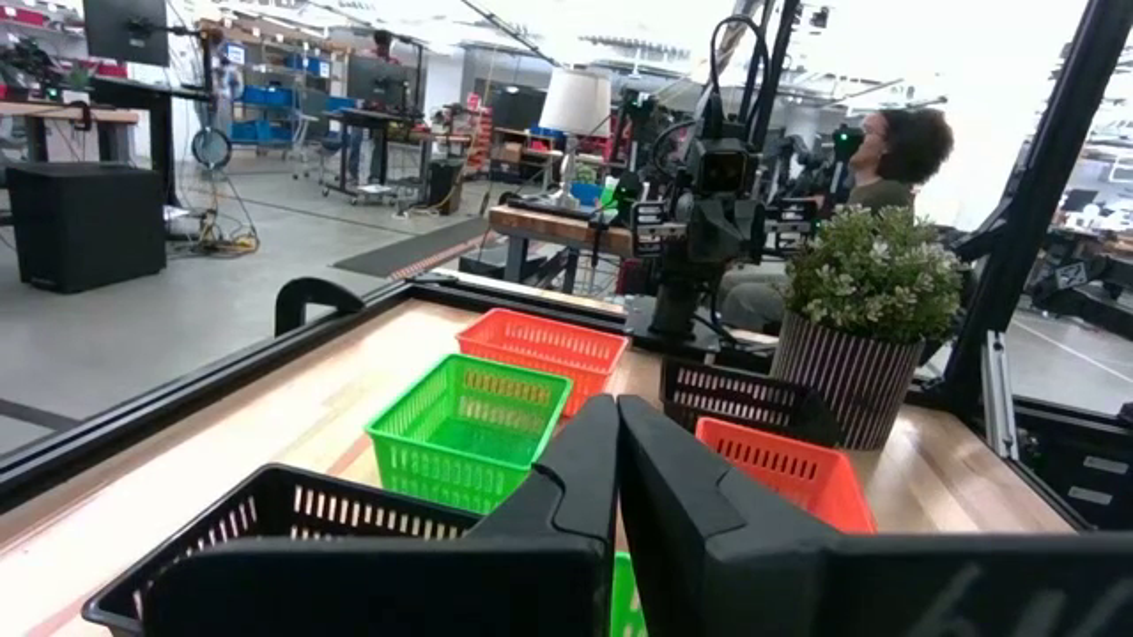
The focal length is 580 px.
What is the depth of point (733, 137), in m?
0.591
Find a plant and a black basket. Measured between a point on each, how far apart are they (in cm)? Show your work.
Plant: at (875, 276), depth ≈ 53.3 cm
Black basket: at (737, 397), depth ≈ 57.8 cm
Gap across the image ≈ 16.6 cm
Depth gap = 57.8 - 53.3 = 4.5 cm
Straight-line distance = √(gap across the image² + depth gap²) = √(16.6² + 4.5²) = 17.2 cm
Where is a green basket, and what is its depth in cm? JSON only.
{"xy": [462, 434], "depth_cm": 48.1}
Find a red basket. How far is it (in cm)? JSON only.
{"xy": [801, 469], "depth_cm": 45.5}
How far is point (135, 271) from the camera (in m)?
2.996
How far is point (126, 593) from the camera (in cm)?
22.7
